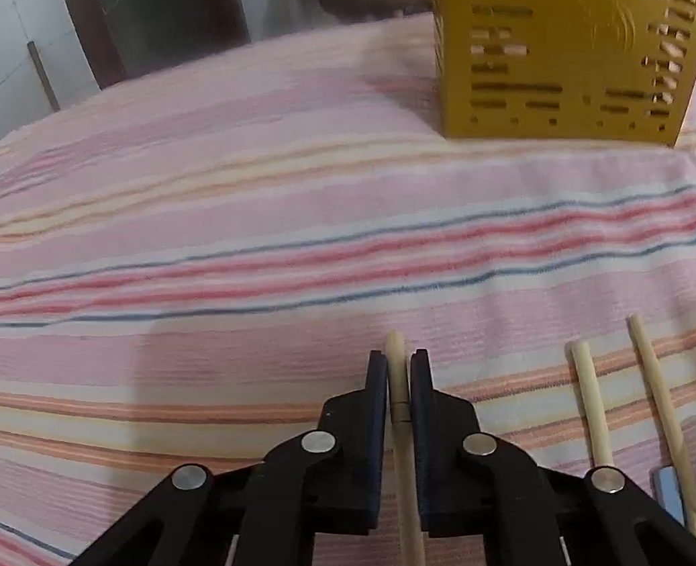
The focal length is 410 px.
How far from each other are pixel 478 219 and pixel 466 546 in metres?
0.126

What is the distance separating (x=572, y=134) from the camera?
197 millimetres

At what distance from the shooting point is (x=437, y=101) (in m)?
0.231

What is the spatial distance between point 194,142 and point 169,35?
1420mm

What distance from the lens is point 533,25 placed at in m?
0.153

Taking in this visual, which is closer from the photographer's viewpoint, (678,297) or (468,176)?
(678,297)

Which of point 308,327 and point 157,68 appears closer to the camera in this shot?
point 308,327

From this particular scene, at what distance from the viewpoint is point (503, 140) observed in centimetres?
20.3

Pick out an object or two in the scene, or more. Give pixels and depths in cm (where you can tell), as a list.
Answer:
- pink striped cloth (329, 236): 17.6 cm
- wooden chopstick (408, 479)
- mustard-yellow slotted utensil holder (571, 29): 14.9 cm

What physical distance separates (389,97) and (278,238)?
0.126 m

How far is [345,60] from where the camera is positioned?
0.925 ft

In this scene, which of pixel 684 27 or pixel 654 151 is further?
pixel 654 151

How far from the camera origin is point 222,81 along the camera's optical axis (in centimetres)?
29.7

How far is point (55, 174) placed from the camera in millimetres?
262

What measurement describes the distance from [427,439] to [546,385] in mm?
67

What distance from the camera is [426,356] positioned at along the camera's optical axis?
118 mm

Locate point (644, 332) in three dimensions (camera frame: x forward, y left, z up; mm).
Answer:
(121, -105, -20)

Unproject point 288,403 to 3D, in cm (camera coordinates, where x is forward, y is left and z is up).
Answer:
(13.5, 2.1, -4.0)
